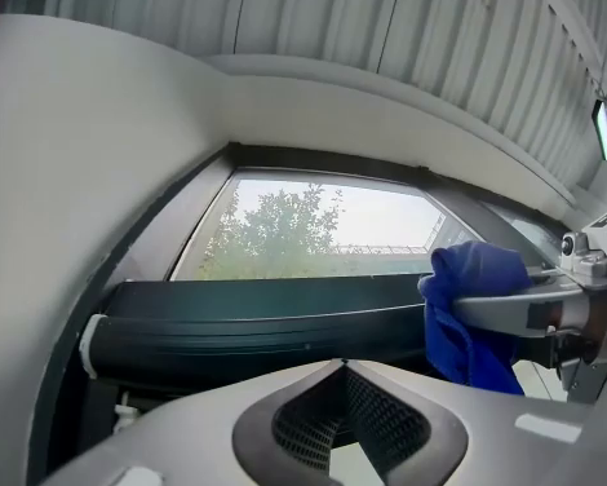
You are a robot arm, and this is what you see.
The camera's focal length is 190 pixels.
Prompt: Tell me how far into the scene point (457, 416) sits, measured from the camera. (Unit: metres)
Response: 0.036

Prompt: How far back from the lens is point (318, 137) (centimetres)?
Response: 82.6

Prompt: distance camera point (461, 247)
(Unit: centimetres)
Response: 13.4

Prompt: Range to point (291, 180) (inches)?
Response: 33.0

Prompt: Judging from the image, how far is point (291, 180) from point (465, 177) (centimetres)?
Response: 107.6

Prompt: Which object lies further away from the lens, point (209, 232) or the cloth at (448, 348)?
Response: point (209, 232)

